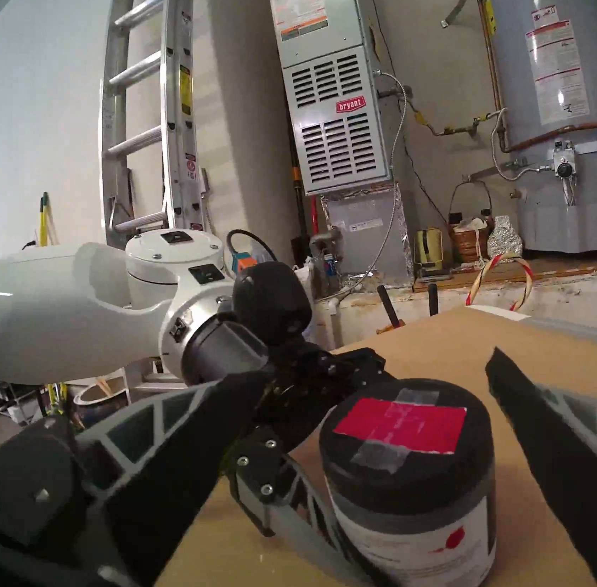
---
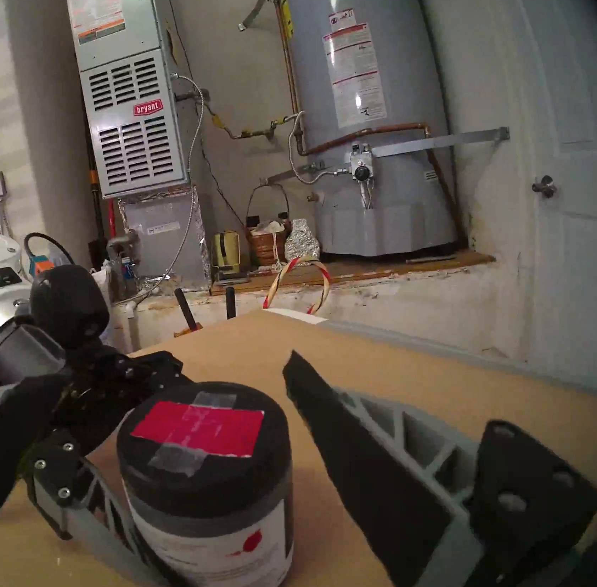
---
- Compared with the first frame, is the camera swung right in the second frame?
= yes
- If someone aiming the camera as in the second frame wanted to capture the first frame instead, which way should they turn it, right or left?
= left
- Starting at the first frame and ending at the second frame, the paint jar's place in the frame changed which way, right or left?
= left
